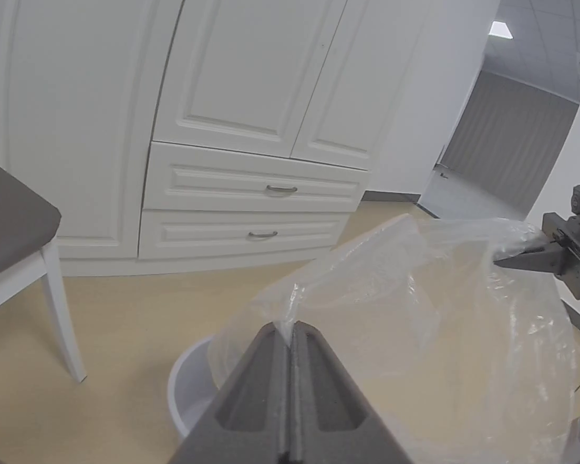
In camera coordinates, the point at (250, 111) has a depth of 63.9 centimeters.
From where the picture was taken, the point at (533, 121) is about 422.6 centimeters away.
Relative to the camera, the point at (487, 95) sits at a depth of 483.5 centimeters.
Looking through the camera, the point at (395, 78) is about 80.2 centimeters away.
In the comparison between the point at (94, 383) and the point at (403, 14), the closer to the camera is the point at (94, 383).
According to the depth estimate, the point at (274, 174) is 78.8 centimeters from the camera.
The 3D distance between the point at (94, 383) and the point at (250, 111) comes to 74.5 centimeters.
